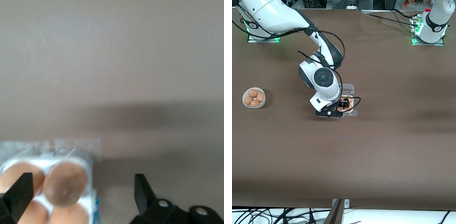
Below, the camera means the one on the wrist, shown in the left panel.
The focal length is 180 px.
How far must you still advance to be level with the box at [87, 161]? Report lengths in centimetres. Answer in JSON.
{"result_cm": 3.4}
